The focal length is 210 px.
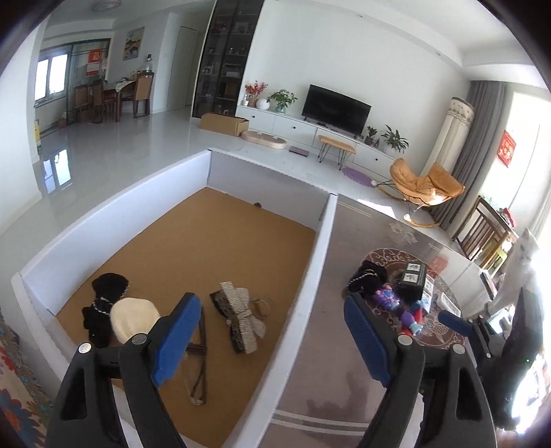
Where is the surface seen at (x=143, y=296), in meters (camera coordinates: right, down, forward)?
(-0.177, 0.079, 0.250)

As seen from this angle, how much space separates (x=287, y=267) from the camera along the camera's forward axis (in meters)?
0.359

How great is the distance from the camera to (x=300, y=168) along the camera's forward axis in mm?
2196

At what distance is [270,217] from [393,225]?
0.420 m

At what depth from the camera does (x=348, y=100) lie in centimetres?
227.3

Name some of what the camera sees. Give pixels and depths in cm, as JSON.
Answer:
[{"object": "white-walled box", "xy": [323, 241], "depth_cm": 27.3}, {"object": "cream knit glove", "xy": [132, 318], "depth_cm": 18.7}, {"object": "black knit glove", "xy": [103, 296], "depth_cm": 20.6}, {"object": "rhinestone bow", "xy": [240, 315], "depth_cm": 22.8}]

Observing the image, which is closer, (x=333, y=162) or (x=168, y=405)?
(x=168, y=405)

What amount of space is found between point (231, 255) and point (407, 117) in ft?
10.357

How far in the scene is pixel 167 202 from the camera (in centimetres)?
37.2

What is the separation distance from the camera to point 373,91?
6.904ft

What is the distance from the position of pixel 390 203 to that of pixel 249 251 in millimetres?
2255

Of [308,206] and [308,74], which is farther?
[308,74]

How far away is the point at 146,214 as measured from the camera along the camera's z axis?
1.063 ft

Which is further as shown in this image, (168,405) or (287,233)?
(287,233)

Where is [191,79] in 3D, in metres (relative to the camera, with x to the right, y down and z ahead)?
(-1.662, -3.381, 3.301)

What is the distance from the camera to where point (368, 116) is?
7.642 ft

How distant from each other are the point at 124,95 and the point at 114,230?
4272mm

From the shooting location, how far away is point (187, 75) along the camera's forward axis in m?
3.198
